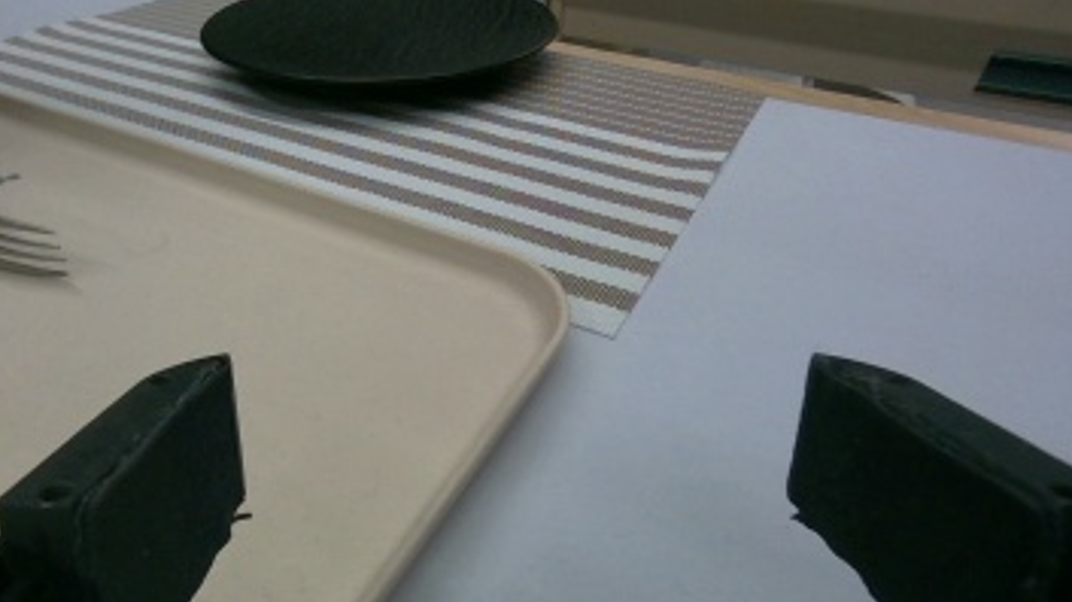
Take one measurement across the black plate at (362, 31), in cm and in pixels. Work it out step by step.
Physical span ≈ 20.1 cm
Edge pixels: (201, 33), (557, 33)
Span in pixels = 557 - 201 = 356 px
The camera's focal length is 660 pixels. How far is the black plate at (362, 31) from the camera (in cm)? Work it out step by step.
Distance = focal length · physical span / span in pixels = 660 · 20.1 / 356 = 37.3 cm
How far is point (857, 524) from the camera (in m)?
0.08
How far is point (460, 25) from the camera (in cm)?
41.3
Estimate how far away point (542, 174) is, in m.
0.29
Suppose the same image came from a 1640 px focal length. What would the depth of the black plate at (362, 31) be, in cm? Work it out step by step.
Distance = focal length · physical span / span in pixels = 1640 · 20.1 / 356 = 92.6 cm
